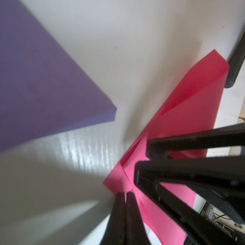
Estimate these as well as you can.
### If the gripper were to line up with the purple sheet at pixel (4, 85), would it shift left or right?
Left

